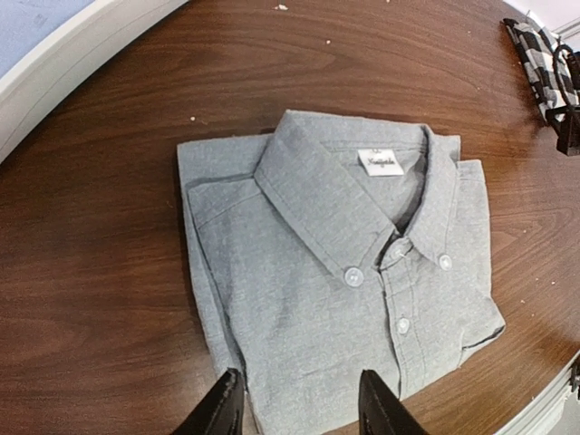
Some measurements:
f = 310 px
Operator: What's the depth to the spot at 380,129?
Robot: It's roughly 22.1 cm from the lens.
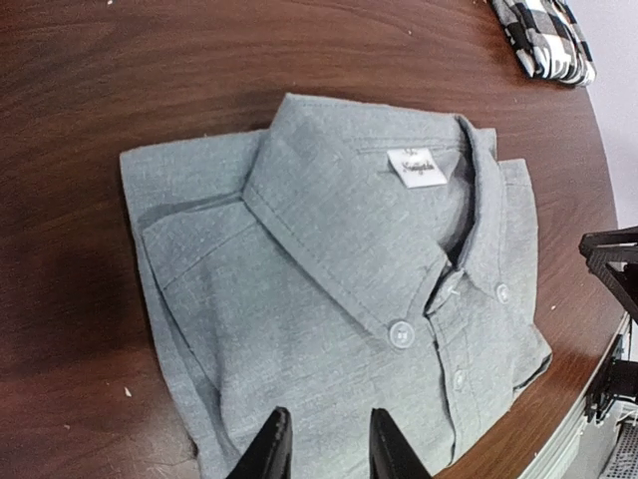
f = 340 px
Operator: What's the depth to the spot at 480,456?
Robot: It's roughly 24.4 cm from the lens.
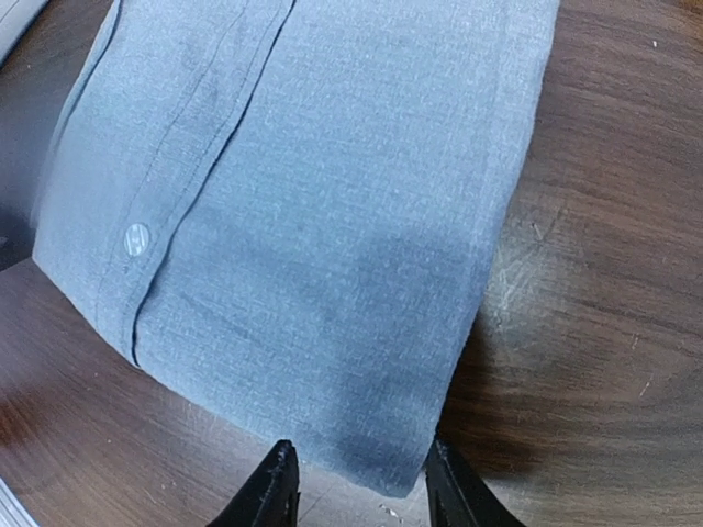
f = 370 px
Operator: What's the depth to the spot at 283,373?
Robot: It's roughly 12.4 cm from the lens.
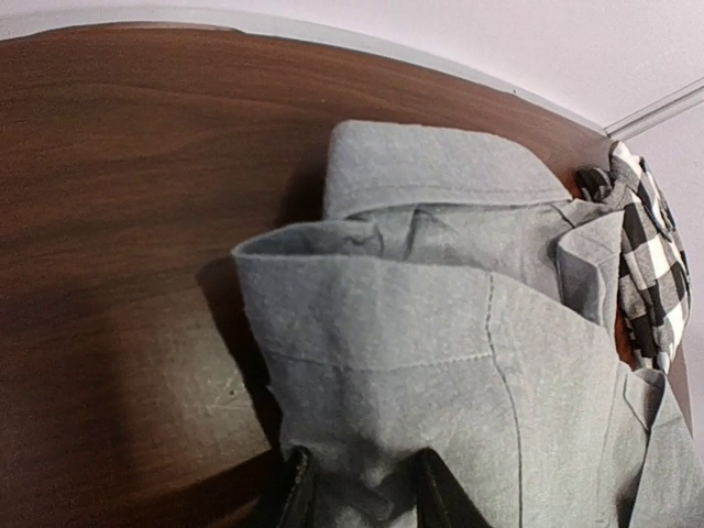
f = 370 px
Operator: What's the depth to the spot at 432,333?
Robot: It's roughly 9.8 cm from the lens.
